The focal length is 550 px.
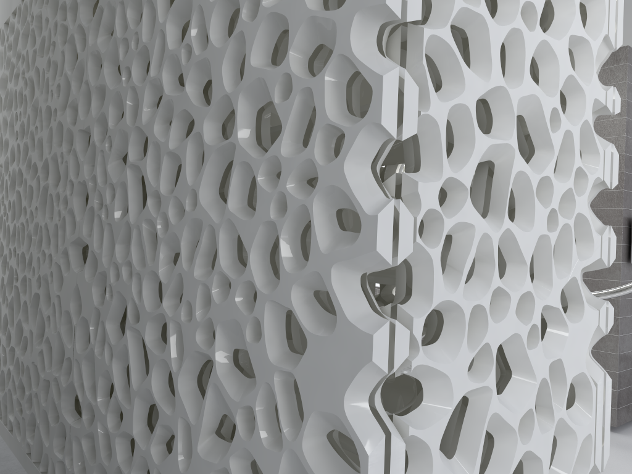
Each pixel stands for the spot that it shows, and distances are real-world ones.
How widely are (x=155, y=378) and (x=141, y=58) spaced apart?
1285mm

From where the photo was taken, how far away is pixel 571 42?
181 centimetres

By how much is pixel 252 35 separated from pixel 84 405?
1909 millimetres

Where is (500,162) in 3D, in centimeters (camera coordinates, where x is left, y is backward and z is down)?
(-52, -155, -21)

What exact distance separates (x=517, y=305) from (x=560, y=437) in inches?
20.9

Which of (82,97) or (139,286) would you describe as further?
(82,97)

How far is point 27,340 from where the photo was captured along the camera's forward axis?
11.5 feet

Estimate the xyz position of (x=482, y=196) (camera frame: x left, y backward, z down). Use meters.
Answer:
(-0.48, -1.57, -0.12)

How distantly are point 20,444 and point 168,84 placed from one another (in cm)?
269

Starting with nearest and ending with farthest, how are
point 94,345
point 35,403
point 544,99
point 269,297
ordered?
1. point 269,297
2. point 544,99
3. point 94,345
4. point 35,403

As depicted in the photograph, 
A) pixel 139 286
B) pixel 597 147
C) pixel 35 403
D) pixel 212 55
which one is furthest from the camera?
pixel 35 403

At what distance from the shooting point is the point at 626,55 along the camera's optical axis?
4029 millimetres

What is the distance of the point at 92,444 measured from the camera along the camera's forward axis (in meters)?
2.57

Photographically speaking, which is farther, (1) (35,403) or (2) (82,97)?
(1) (35,403)

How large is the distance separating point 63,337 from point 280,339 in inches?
72.9

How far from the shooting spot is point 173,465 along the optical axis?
185cm

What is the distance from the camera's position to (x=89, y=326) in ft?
8.34

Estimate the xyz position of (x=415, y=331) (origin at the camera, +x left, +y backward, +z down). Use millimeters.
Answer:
(-228, -1259, 217)

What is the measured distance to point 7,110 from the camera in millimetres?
4166

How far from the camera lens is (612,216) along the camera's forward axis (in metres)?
4.06

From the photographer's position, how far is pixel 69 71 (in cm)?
298

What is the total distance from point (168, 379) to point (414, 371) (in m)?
1.19

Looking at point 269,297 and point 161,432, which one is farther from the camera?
point 161,432
